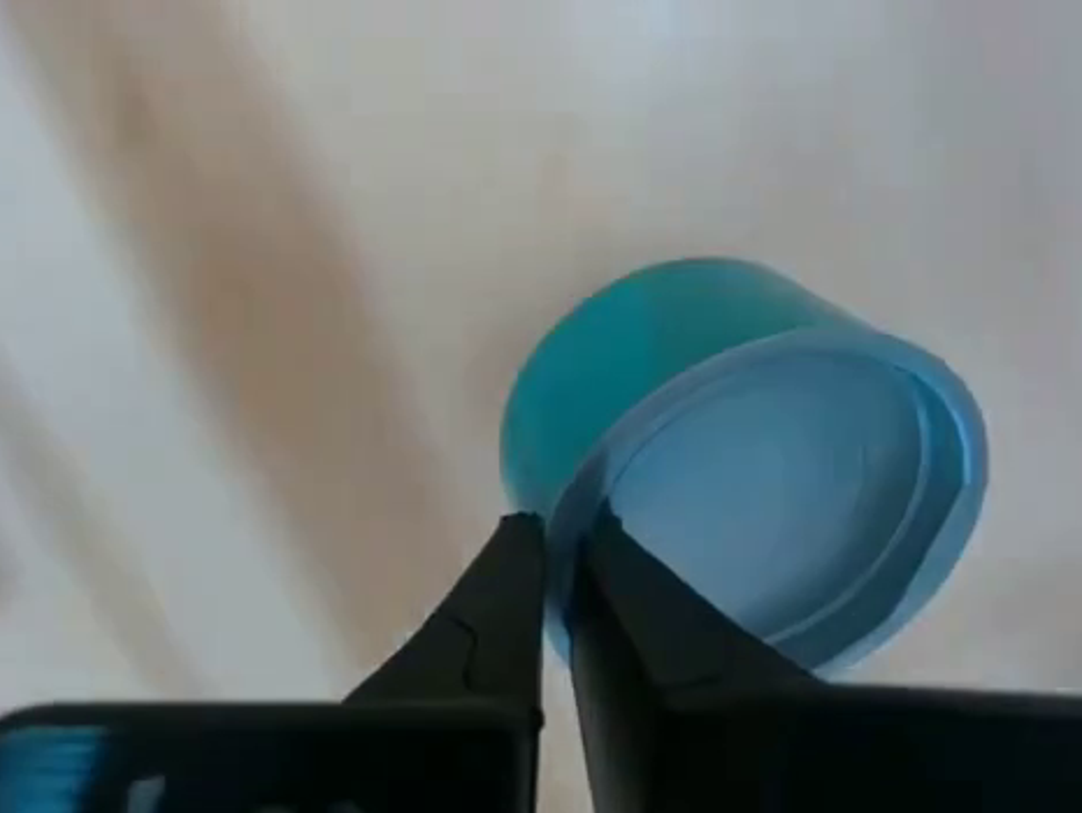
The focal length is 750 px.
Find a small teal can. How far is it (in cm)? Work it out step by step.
Position in the image: (718, 409)
Endpoints: (503, 448), (985, 478)
Size in the image = sqrt((985 - 503)^2 + (478 - 448)^2) = 483 px
True size: about 9.3 cm
Depth = focal length * true size / size in the image = 750 * 9.3 / 483 = 14.4 cm
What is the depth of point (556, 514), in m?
0.100
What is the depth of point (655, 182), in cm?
13.6
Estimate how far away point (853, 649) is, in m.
0.139
